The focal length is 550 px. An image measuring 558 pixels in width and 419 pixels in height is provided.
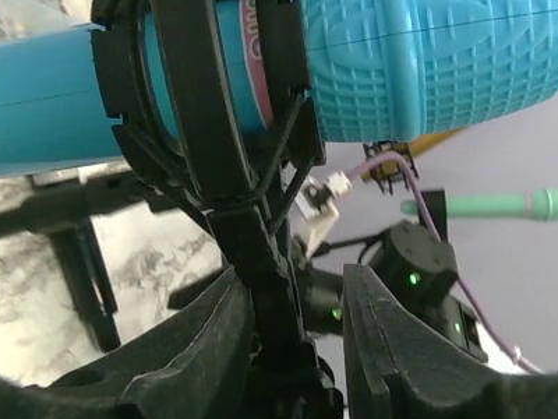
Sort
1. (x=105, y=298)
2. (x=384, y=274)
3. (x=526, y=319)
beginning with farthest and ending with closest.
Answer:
(x=526, y=319) → (x=105, y=298) → (x=384, y=274)

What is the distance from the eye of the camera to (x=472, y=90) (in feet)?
0.382

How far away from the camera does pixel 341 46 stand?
0.115 meters

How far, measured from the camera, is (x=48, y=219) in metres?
0.330

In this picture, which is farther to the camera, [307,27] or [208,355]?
[307,27]

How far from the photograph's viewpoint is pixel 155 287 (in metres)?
0.643

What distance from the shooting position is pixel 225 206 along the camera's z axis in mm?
112

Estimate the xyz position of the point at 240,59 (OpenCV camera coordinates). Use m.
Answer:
(-0.008, -0.032, 0.118)

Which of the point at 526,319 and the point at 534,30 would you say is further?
the point at 526,319

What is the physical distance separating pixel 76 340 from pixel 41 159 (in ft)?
1.349

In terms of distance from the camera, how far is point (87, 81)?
0.406 ft

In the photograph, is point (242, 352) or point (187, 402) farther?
point (242, 352)

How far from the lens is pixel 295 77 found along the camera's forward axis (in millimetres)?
116

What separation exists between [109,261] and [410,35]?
0.515 m

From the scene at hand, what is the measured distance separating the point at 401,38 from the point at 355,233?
84.8 centimetres

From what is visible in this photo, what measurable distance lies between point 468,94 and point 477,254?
835 millimetres

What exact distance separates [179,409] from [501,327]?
3.042ft

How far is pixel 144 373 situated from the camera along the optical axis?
79mm

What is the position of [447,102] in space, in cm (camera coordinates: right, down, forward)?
(3.7, -2.4, 11.9)

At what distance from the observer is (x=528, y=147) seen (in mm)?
844

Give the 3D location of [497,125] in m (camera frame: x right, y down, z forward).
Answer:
(0.353, -0.137, 0.856)

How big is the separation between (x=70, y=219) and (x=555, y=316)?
80.6 cm

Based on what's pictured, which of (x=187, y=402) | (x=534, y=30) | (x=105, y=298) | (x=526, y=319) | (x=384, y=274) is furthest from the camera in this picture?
(x=526, y=319)
